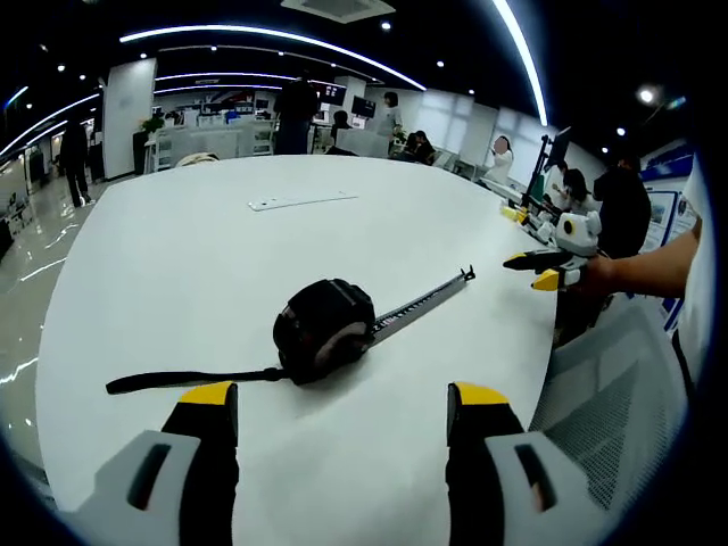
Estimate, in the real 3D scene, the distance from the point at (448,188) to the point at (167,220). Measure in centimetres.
roughly 119.0cm
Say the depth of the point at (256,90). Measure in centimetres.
roughly 428.6cm
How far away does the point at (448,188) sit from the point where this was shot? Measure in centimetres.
roughly 110.9cm
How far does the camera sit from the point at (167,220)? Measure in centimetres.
roughly 36.8cm
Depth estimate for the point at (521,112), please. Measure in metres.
roughly 3.712m
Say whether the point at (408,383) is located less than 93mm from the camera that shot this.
no
